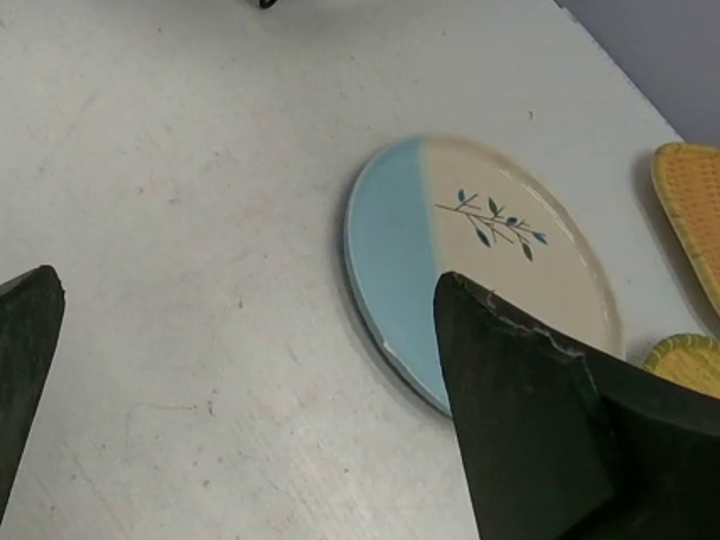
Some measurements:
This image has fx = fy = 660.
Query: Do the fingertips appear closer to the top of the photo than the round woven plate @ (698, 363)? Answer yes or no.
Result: Yes.
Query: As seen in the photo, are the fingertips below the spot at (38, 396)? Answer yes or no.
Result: No.
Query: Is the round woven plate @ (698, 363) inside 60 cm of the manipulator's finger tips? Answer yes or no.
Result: Yes.
